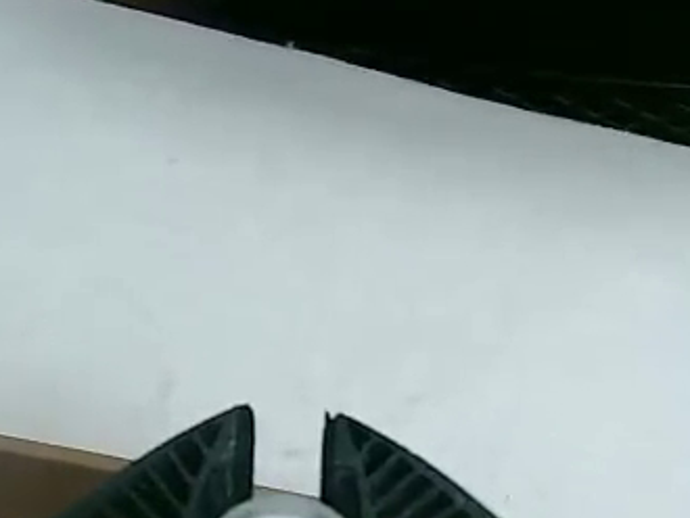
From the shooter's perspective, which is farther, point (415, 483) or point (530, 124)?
point (530, 124)

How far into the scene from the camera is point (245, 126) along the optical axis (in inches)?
16.14

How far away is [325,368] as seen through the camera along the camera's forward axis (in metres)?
0.321

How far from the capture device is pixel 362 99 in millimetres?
430

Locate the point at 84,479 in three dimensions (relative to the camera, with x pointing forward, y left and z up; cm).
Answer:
(22.1, 6.2, -5.3)

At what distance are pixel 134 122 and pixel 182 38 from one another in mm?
63

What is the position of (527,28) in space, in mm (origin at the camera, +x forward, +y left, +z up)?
(530, -100, 126)

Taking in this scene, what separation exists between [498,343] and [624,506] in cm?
7.1

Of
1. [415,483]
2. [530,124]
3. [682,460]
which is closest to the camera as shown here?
[415,483]

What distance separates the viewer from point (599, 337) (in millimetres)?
343

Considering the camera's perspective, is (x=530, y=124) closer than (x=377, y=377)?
No

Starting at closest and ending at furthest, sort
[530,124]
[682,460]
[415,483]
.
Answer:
[415,483], [682,460], [530,124]

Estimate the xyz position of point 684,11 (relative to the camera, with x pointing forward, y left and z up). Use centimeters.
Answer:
(49.4, -17.2, 12.5)

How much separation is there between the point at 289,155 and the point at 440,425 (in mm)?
144

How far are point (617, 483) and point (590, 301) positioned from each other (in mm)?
78

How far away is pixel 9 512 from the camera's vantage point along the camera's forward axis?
0.231 metres

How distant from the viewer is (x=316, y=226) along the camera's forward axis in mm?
371

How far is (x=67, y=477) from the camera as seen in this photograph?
0.222 m

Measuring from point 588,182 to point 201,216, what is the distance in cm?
16.2

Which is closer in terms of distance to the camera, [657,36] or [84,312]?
[84,312]

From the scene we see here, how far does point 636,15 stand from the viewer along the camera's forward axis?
0.503 metres

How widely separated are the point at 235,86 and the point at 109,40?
6.6 centimetres

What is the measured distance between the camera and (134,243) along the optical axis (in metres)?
0.357
